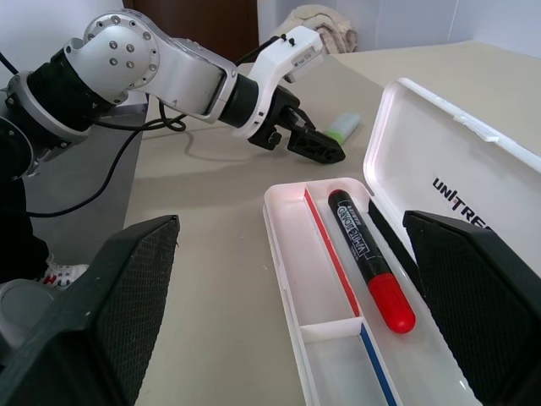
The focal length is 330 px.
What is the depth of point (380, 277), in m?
0.21
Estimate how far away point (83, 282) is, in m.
0.06
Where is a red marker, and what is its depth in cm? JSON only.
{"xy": [397, 313], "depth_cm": 19.6}
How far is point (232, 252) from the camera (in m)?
0.27
